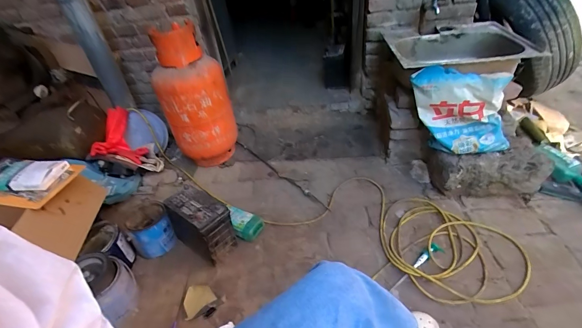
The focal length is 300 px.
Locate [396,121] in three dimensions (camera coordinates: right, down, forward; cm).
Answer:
(42.5, -17.0, 120.6)

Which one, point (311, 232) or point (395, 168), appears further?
point (395, 168)

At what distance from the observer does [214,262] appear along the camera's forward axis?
1.052 m

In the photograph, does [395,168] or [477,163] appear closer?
[477,163]

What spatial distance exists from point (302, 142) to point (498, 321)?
1.116m

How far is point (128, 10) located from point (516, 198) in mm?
1994

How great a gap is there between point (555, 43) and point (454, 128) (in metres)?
0.637

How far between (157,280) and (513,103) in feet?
5.975

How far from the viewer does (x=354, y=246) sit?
42.03 inches

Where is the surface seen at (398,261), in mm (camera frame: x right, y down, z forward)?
(352, 321, 985)

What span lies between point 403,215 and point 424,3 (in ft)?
2.730

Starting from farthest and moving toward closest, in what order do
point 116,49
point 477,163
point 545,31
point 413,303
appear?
point 116,49 → point 545,31 → point 477,163 → point 413,303

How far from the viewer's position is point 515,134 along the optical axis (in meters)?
1.242

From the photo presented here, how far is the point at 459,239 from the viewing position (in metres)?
1.046

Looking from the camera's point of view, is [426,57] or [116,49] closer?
[426,57]

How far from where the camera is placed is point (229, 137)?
4.941 ft

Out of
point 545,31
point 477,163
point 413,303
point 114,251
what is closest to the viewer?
point 413,303

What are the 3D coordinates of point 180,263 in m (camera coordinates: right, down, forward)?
(-0.410, 0.371, 1.113)

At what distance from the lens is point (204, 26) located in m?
1.702

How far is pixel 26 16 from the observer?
1683mm

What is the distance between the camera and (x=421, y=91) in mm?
1109

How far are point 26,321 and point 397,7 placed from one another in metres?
1.445

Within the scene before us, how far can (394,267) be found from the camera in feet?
3.225
